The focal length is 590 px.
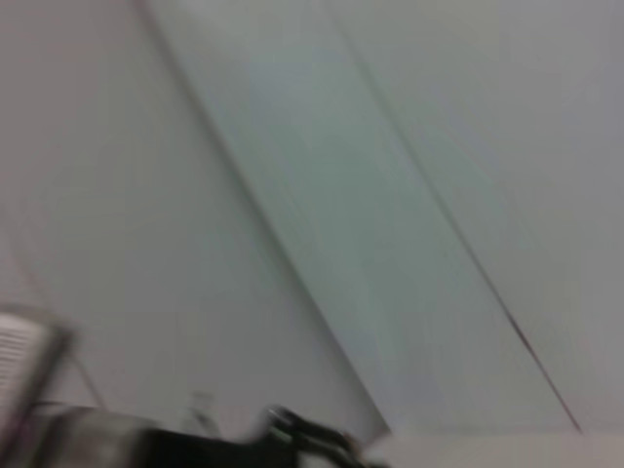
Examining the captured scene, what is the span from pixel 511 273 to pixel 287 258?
1.415ft

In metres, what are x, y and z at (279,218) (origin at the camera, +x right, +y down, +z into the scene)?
(-0.062, -0.027, 0.928)

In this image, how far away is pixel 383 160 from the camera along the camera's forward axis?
0.687 m

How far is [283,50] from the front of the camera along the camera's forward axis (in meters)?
0.759

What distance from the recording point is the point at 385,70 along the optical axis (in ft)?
2.069

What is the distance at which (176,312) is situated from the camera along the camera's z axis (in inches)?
34.69

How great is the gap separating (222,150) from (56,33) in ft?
0.993

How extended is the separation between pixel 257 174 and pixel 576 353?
53.6 centimetres

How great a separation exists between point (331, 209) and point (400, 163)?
16.8cm

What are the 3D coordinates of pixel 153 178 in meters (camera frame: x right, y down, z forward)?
(-0.256, -0.088, 0.919)

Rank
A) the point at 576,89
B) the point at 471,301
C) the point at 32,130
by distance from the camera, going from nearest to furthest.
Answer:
the point at 576,89 → the point at 471,301 → the point at 32,130

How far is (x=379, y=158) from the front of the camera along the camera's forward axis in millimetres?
691

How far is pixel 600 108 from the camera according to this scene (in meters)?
0.469

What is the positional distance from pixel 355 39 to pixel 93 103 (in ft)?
1.518

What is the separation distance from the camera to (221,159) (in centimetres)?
98.4

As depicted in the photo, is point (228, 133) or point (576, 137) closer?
point (576, 137)

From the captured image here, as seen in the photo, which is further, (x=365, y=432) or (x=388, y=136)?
(x=365, y=432)

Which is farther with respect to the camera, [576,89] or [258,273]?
[258,273]

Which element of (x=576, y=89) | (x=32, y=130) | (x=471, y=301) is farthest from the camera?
(x=32, y=130)

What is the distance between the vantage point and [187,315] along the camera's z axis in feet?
2.911

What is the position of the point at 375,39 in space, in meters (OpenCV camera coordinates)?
(0.060, -0.207, 0.627)

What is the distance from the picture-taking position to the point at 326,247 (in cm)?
85.5

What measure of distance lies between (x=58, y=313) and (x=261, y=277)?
0.993 ft
